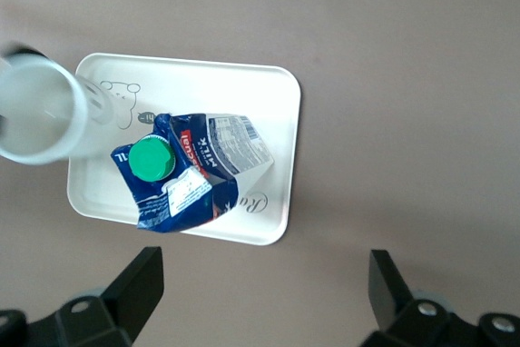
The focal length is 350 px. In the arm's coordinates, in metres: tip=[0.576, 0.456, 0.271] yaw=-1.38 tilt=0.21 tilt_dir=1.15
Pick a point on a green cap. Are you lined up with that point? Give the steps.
Green cap: pixel (152, 156)
Going straight down, the gripper lands at: (320, 180)
Offset right in the picture ≈ -0.104 m
Offset up in the picture ≈ 0.041 m
Picture right, in the arm's axes = (cos(yaw), sin(yaw)) = (cos(-1.38), sin(-1.38)) = (0.190, -0.982)
Picture up, in the arm's axes = (-sin(yaw), cos(yaw)) = (0.982, 0.190)
Move = offset right * picture right + offset up * picture up = -0.104 * (0.190, -0.982) + 0.041 * (0.982, 0.190) = (0.021, 0.110) m
Target = tip + move = (0.576, 0.456) + (0.021, 0.110) = (0.597, 0.566) m
Distance to move = sqrt(0.021^2 + 0.110^2) = 0.112 m
Lined up (within 0.02 m)? 0.112 >= 0.02, so no
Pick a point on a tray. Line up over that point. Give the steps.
Tray: pixel (152, 87)
Going straight down, the gripper lands at: (320, 180)
Offset right in the picture ≈ -0.224 m
Offset up in the picture ≈ 0.120 m
Picture right, in the arm's axes = (cos(yaw), sin(yaw)) = (cos(-1.38), sin(-1.38)) = (0.190, -0.982)
Picture up, in the arm's axes = (-sin(yaw), cos(yaw)) = (0.982, 0.190)
Move = offset right * picture right + offset up * picture up = -0.224 * (0.190, -0.982) + 0.120 * (0.982, 0.190) = (0.075, 0.243) m
Target = tip + move = (0.576, 0.456) + (0.075, 0.243) = (0.651, 0.699) m
Distance to move = sqrt(0.075^2 + 0.243^2) = 0.254 m
Lined up to begin with (within 0.02 m)? 0.254 >= 0.02, so no
